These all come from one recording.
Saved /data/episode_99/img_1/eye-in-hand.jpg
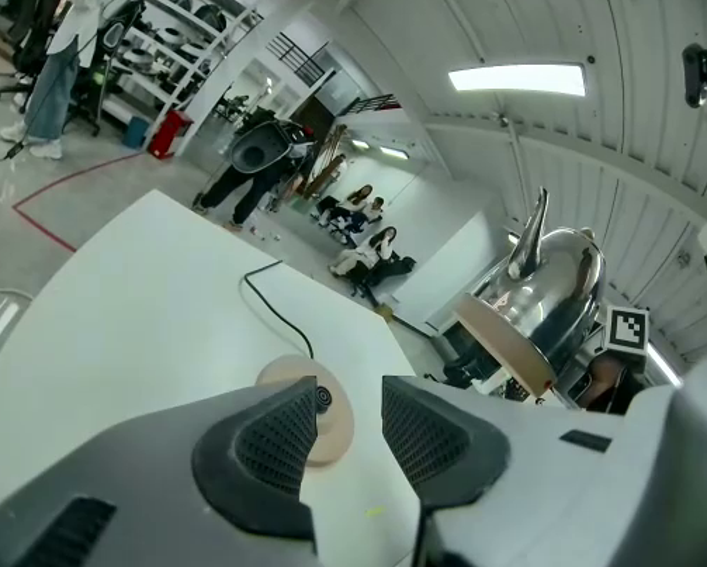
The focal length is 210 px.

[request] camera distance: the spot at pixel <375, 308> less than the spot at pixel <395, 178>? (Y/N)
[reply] Y.
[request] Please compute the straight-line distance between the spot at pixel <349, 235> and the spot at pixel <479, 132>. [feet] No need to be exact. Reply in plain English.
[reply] As the crow flies, the spot at pixel <349, 235> to the spot at pixel <479, 132> is 10 feet.
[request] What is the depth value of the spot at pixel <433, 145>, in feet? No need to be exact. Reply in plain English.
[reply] The estimated depth of the spot at pixel <433, 145> from the camera is 10 feet.
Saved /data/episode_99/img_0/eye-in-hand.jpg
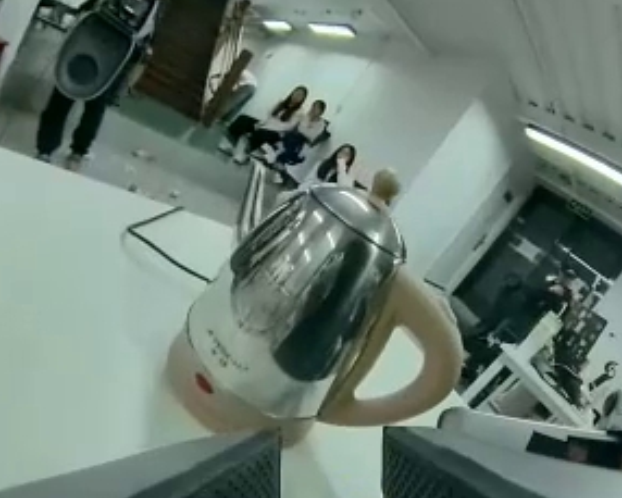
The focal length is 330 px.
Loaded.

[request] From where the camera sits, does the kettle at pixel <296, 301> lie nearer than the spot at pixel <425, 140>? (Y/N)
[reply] Y.
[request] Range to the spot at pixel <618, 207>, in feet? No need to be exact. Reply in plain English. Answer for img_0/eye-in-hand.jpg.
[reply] As far as I can tell, the spot at pixel <618, 207> is 11 feet from the camera.
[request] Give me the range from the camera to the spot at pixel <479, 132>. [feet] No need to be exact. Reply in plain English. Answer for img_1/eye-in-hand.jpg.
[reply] Along the camera's viewing axis, the spot at pixel <479, 132> is 7 feet out.
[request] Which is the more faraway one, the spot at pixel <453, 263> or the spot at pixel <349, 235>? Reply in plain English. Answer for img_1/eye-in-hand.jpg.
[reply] Looking at the spot at pixel <453, 263> and the spot at pixel <349, 235>, the one further back is the spot at pixel <349, 235>.
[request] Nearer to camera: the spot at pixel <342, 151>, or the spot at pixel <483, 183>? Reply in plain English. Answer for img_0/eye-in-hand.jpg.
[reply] Looking at the spot at pixel <342, 151> and the spot at pixel <483, 183>, the camera sits closer to the spot at pixel <342, 151>.
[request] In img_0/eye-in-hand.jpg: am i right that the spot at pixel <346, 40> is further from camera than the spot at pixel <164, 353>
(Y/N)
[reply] Y.
